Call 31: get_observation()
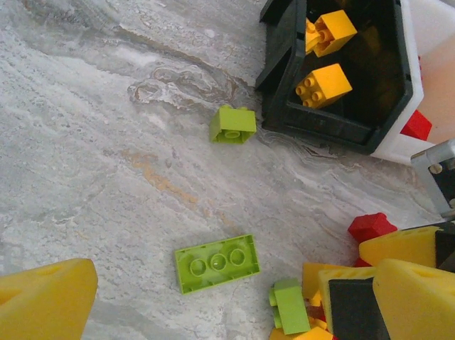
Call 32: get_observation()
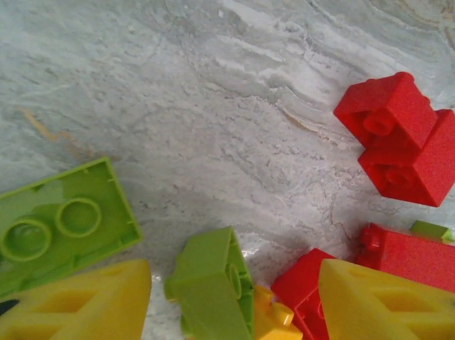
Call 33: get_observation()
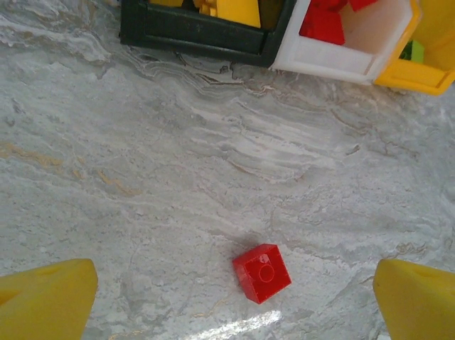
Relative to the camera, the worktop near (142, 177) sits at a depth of 202 mm.
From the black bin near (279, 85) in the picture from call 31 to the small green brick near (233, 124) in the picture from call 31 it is 54 mm.
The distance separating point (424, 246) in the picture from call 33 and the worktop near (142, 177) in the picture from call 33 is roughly 317 mm.
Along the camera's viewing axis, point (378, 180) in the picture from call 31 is 309 mm out.
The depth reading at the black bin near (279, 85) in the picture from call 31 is 239 mm.
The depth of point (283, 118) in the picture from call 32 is 133 mm.
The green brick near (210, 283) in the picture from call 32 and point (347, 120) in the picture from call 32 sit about 107 mm from each other.
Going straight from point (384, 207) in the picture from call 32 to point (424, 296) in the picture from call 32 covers 113 mm.
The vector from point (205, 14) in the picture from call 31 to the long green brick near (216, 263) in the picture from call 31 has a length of 246 mm.
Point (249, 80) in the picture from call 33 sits 257 mm from the camera.
